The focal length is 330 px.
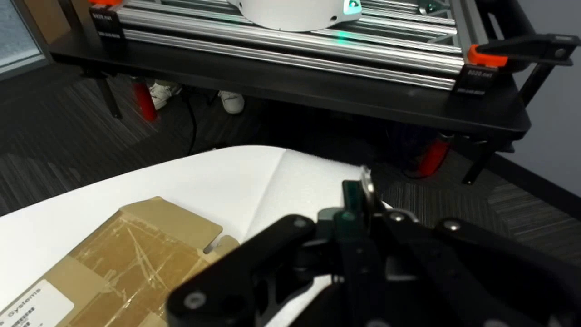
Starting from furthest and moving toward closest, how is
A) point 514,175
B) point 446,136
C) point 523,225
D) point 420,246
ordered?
point 514,175 → point 523,225 → point 446,136 → point 420,246

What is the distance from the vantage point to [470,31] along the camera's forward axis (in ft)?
1.433

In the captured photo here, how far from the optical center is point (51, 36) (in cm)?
194.1

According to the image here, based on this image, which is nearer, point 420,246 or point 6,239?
point 420,246

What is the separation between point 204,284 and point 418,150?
143.6 centimetres

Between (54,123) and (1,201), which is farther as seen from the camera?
(54,123)

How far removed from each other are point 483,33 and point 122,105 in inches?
67.98

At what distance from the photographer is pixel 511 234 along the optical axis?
4.226 ft

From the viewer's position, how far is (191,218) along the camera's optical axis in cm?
32.5

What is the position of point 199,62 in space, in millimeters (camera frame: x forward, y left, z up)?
(425, 119, 130)

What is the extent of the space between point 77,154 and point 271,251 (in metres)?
1.695

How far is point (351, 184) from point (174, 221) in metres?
0.214

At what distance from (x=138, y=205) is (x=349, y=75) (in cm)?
28.6

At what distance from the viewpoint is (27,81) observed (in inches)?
73.14

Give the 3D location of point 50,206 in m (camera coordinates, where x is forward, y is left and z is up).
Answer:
(0.387, 0.281, -0.048)

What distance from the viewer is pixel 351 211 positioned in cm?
12.9

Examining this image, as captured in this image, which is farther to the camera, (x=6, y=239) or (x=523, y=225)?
(x=523, y=225)

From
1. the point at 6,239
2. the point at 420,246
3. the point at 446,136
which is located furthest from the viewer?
the point at 446,136

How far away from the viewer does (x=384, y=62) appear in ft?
1.307

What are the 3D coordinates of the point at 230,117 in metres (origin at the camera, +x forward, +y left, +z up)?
(1.666, 0.311, 0.238)

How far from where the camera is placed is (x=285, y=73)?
1.372 feet

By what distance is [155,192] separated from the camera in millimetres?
403

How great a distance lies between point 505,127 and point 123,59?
18.21 inches
